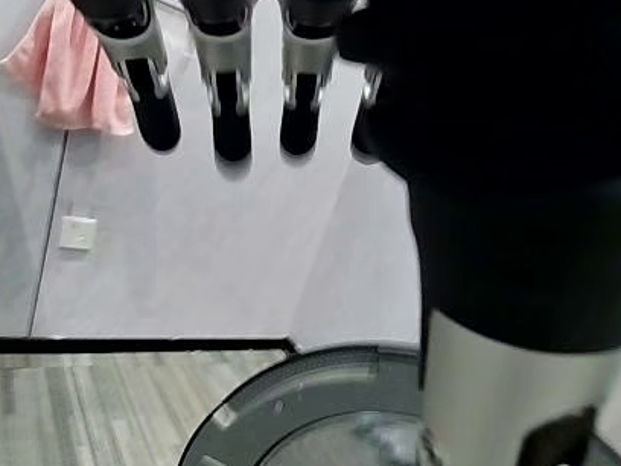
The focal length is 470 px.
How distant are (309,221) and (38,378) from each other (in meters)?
0.818

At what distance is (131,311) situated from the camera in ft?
4.078

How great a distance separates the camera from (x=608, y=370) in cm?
7.1

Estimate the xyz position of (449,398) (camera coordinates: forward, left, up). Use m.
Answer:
(0.081, -0.023, -0.028)

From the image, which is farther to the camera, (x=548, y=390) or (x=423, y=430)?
(x=423, y=430)

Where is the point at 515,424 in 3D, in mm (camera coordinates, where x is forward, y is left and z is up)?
(76, -32, -30)

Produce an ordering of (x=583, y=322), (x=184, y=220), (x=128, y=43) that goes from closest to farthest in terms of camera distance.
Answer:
(x=583, y=322) < (x=128, y=43) < (x=184, y=220)

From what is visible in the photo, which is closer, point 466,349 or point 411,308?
point 466,349

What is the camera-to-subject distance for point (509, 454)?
0.080 metres

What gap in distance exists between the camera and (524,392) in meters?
0.073

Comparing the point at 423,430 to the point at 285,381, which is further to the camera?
the point at 285,381

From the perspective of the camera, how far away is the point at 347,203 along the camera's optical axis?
150.2 centimetres

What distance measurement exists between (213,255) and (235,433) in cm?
94.7

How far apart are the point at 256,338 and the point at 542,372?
147.4 cm

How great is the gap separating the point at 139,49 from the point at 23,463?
0.973 metres

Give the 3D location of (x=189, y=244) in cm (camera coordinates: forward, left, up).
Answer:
(126.7, 32.8, -3.0)

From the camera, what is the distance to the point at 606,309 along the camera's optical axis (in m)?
0.064

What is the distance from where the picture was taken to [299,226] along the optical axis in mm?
1440

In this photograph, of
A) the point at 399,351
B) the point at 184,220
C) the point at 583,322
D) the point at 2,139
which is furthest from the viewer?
the point at 184,220

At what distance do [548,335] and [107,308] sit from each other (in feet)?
4.200

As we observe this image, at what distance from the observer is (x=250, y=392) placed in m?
0.417

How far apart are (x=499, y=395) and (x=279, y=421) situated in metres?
0.344

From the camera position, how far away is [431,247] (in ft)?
0.242
